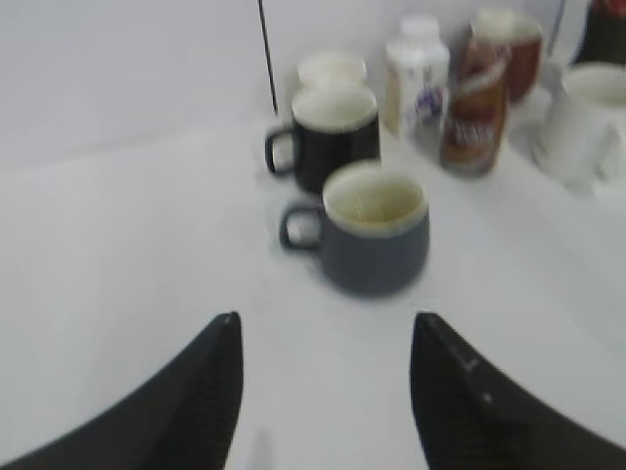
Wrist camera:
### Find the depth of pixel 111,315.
About 39.0 cm

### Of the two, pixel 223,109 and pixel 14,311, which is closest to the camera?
Pixel 14,311

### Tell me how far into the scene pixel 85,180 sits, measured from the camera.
About 52.7 cm

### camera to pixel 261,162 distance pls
About 53.4 cm

